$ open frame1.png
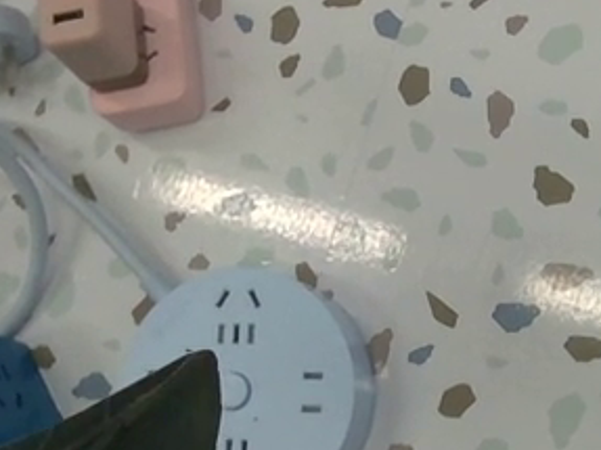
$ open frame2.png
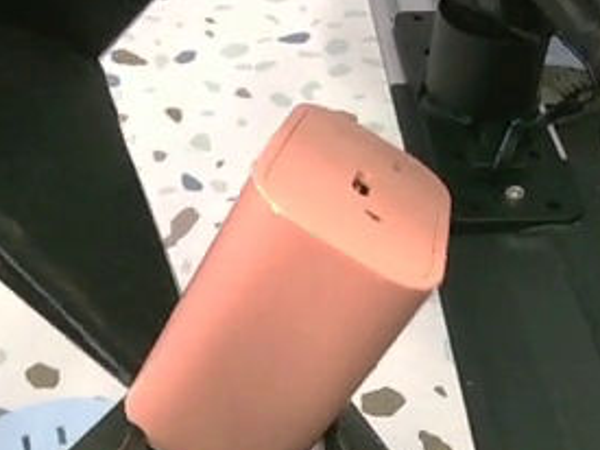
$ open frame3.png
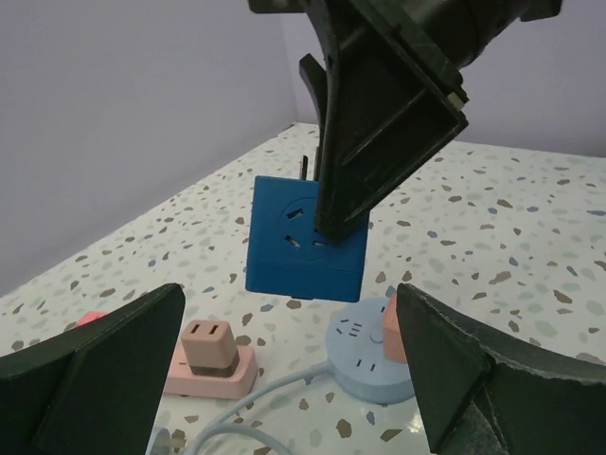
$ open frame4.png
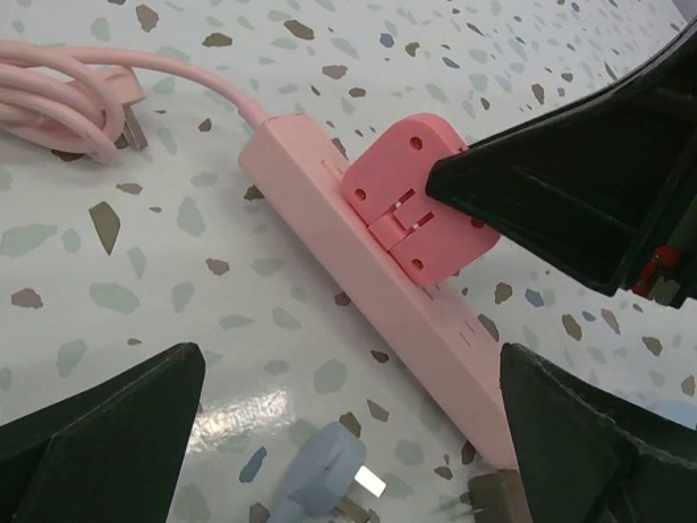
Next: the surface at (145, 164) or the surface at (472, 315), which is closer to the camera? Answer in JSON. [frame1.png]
{"result": "surface at (472, 315)"}
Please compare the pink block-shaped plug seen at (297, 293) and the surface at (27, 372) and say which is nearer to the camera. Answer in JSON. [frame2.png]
{"result": "pink block-shaped plug seen at (297, 293)"}
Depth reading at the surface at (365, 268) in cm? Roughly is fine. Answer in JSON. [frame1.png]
{"result_cm": 36}
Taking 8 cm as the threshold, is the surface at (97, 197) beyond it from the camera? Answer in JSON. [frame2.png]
{"result": true}
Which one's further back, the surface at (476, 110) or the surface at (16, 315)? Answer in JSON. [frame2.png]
{"result": "surface at (476, 110)"}
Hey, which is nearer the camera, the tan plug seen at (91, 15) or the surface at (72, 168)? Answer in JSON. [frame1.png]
{"result": "tan plug seen at (91, 15)"}
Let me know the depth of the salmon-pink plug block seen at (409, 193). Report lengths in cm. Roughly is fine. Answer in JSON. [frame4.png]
{"result_cm": 22}
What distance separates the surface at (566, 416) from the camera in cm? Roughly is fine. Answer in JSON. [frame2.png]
{"result_cm": 35}
